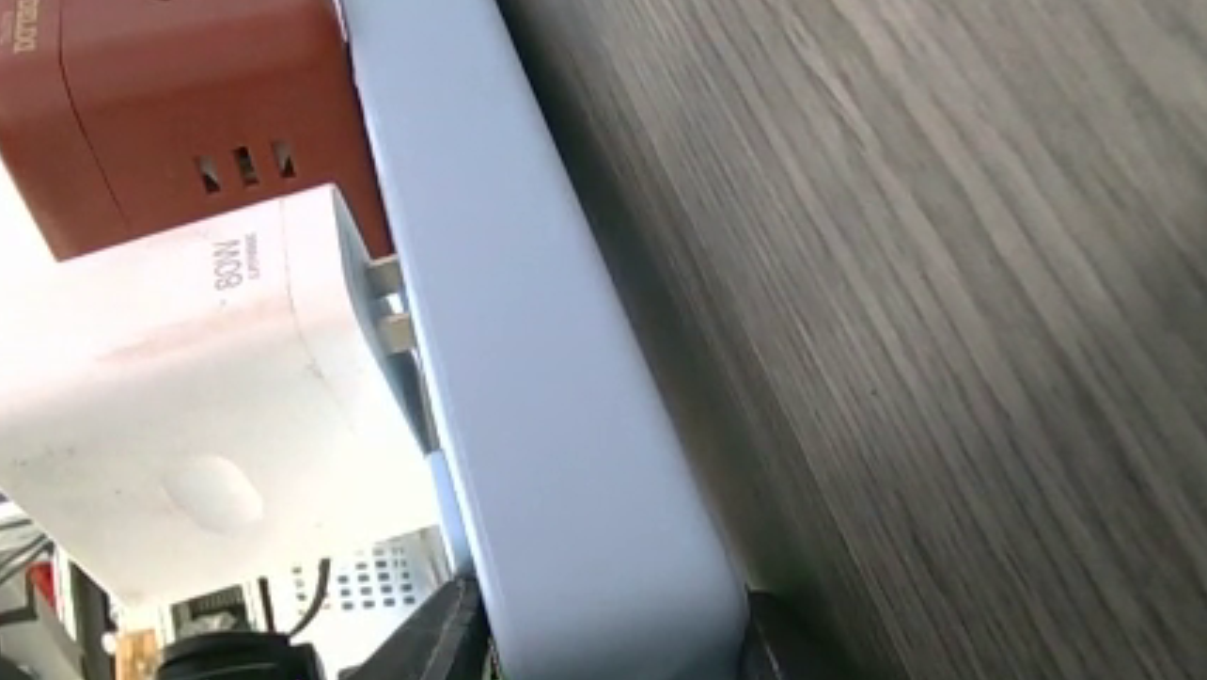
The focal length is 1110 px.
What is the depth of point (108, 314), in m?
0.146
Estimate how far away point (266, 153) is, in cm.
18.5
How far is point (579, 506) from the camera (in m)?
0.121
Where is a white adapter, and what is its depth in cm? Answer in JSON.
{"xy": [173, 393], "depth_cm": 14.4}
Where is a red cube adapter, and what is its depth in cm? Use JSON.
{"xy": [162, 60], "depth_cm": 17.2}
